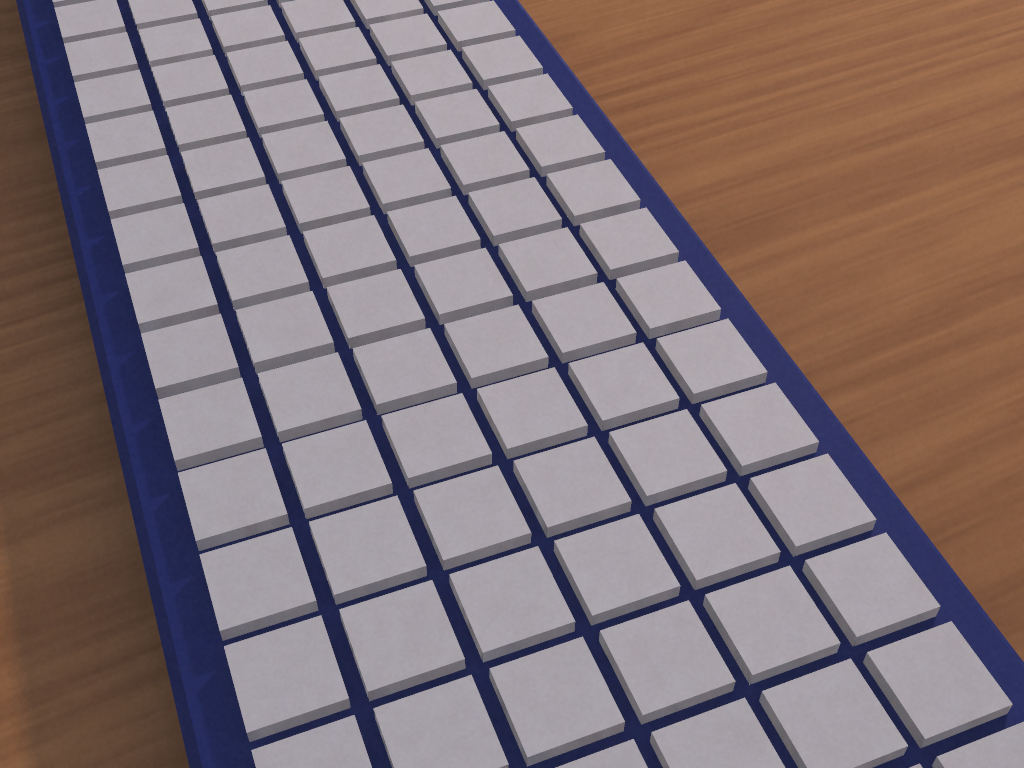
Operator: camera to the spot at (292,147) distance pls
I need it in inches.
Robot: 11.3 inches
Operator: For this image, determine the depth of the spot at (897,491). I need it in inches.
Robot: 9.4 inches
Operator: From where the camera sits, does the spot at (614,105) lie nearer than the spot at (1018,316)? Write 1 for yes and 0 for no.
Robot: 0
Operator: Is the spot at (708,563) more than 5.9 inches from where the picture was taken? Write 1 for yes and 0 for no.
Robot: 1
